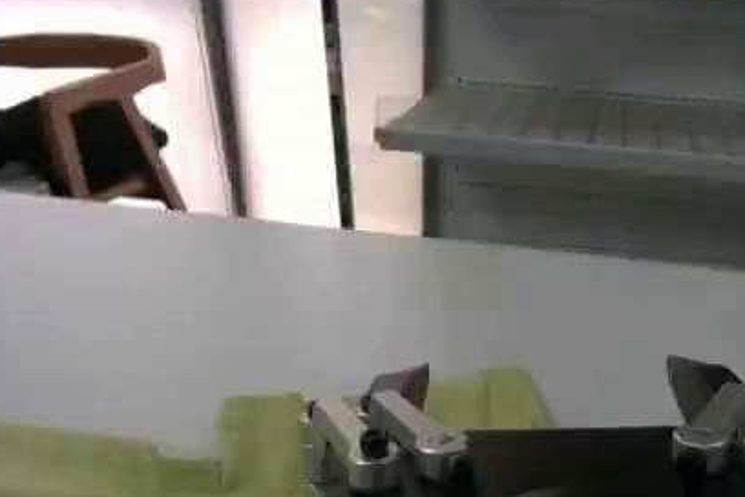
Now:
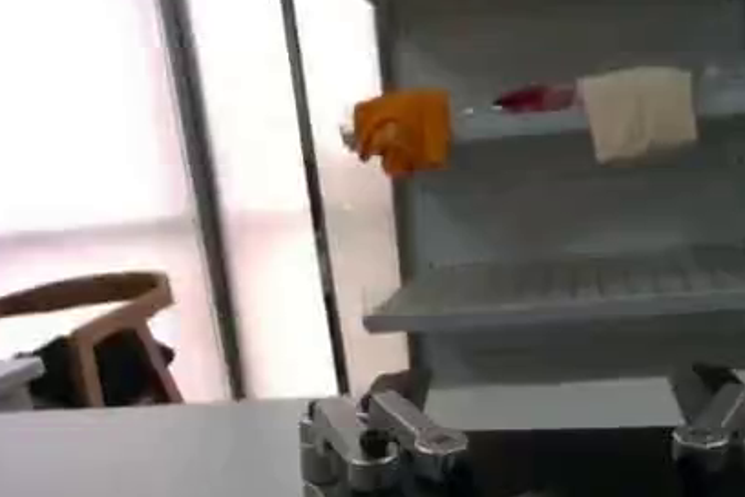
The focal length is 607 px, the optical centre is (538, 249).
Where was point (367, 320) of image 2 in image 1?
[379, 133]
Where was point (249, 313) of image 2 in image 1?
[250, 104]
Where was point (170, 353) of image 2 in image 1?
[162, 136]
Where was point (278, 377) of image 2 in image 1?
[275, 182]
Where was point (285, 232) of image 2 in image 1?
[294, 11]
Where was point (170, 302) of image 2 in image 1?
[161, 78]
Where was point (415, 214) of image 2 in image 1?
[447, 14]
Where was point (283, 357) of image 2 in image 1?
[283, 161]
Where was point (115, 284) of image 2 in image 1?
[100, 48]
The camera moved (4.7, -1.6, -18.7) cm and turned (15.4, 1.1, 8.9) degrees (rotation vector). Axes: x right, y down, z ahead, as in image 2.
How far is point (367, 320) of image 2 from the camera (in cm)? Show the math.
Match in image 1: (379, 133)
Lens distortion: small
With the camera's turn undone = (379, 133) rotated by (-15.4, -1.1, -8.9) degrees = (365, 324)
Shift in y = 324 - 320 = 4 px, too small to triangulate
Estimated depth ≈ 122.0 cm
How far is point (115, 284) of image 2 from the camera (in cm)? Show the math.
Match in image 1: (100, 48)
Lens distortion: small
With the camera's turn undone = (100, 48) rotated by (-15.4, -1.1, -8.9) degrees = (85, 284)
Shift in x = 85 - 115 = -30 px
Pixels from centre = 85 - 538 = -453 px
Depth = (focal length × move right - pixels from centre × move ahead) / shift = (607 × 4.7 - (-453) × (-18.7)) / (-30) = (2852.9 - 8471.1) / (-30) = -5618.2 / (-30) = 187.3 cm
